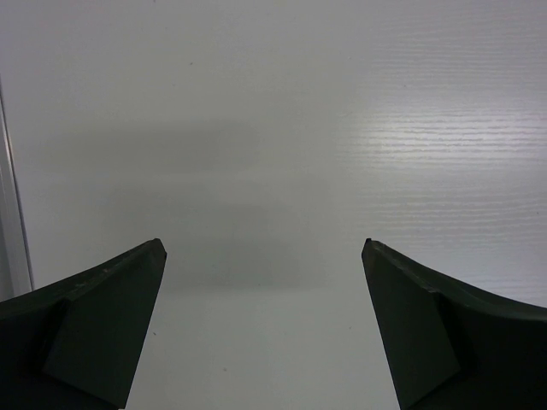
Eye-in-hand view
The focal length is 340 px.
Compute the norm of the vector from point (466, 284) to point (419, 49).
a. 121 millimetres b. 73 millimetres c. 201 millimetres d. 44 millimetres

c

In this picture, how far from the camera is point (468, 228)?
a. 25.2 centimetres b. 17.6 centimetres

a

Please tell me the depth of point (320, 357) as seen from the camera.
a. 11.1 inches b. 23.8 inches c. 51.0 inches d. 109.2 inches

a

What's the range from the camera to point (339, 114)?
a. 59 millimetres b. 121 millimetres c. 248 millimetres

c

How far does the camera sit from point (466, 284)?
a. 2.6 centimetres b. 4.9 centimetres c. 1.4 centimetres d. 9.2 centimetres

d

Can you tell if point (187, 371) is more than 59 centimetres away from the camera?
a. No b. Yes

a

